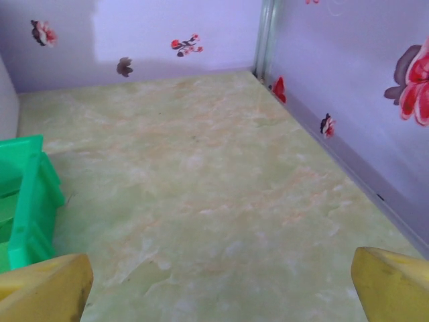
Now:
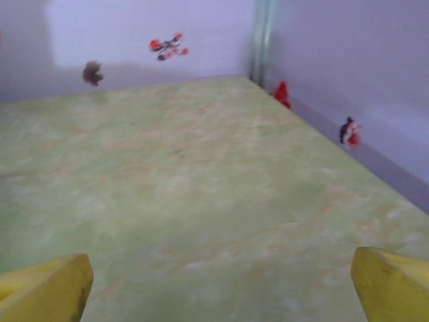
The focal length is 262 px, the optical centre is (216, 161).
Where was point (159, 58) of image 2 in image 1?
[178, 54]
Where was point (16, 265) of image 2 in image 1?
[99, 206]
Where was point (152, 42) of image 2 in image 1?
[173, 42]
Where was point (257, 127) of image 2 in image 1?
[254, 120]
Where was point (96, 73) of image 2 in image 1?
[128, 66]
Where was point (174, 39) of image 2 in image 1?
[191, 39]
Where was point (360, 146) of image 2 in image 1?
[334, 137]
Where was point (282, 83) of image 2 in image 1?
[280, 78]
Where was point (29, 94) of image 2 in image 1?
[75, 84]
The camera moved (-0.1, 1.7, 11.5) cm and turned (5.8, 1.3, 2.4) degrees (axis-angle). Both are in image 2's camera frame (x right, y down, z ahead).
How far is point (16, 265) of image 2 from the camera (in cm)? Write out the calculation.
In image 1: (99, 206)
Lens distortion: small
With the camera's turn undone = (99, 206) rotated by (-5.8, -1.3, -2.4) degrees = (91, 240)
Shift in x = 91 - 16 = 75 px
Pixels from centre = 91 - 216 = -125 px
Depth = (focal length * move right - pixels from centre * move ahead) / shift = (262 * (-0.1) - (-125) * 11.5) / 75 = (-26.2 - (-1437.5)) / 75 = 1411.3 / 75 = 18.8 cm
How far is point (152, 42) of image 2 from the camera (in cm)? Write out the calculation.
In image 1: (173, 42)
Lens distortion: small
With the camera's turn undone = (173, 42) rotated by (-5.8, -1.3, -2.4) degrees = (164, 74)
Shift in y = 74 - 42 = 32 px
Pixels from centre = 74 - 161 = -87 px
Depth = (focal length * move down - pixels from centre * move ahead) / shift = (262 * 1.7 - (-87) * 11.5) / 32 = (445.4 - (-1000.5)) / 32 = 1445.9 / 32 = 45.2 cm
